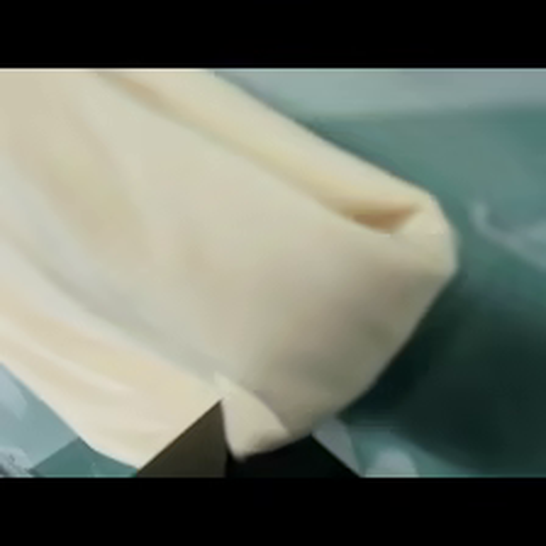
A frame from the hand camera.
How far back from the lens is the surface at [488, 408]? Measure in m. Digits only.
0.125
